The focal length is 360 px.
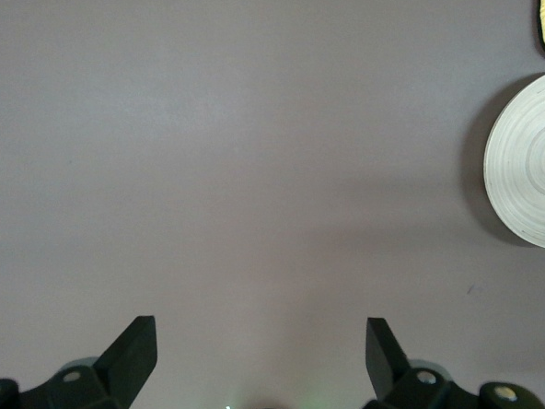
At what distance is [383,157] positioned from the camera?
60.8 cm

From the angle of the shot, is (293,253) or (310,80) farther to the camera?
(293,253)

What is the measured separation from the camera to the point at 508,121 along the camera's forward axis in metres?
0.555

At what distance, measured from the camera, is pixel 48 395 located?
0.333 ft

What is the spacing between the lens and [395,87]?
58.6 cm

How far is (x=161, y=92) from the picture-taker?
1.975 feet

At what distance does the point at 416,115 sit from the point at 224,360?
0.570 metres

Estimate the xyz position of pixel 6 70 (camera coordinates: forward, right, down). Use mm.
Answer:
(605, -443, -224)

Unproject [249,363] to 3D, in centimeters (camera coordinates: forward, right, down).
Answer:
(68.7, -4.5, 30.6)

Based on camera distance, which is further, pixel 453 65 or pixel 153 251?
pixel 153 251

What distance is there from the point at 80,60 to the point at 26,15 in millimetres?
106

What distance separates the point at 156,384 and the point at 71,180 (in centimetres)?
42.1

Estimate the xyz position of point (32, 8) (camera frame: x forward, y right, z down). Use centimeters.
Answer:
(58.7, -38.9, -31.7)

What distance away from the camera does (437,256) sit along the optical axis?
2.087 ft

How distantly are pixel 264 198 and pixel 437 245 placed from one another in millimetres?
323

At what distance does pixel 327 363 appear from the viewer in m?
0.681

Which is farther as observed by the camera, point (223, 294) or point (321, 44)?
point (223, 294)

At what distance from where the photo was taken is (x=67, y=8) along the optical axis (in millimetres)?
585

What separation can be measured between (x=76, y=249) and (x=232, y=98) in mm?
393

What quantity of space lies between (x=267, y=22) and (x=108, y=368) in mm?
578

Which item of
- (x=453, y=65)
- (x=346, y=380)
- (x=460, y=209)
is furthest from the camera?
(x=346, y=380)

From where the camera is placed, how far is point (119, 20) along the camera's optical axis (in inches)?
23.02

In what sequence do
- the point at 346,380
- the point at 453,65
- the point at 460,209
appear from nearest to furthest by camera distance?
the point at 453,65, the point at 460,209, the point at 346,380
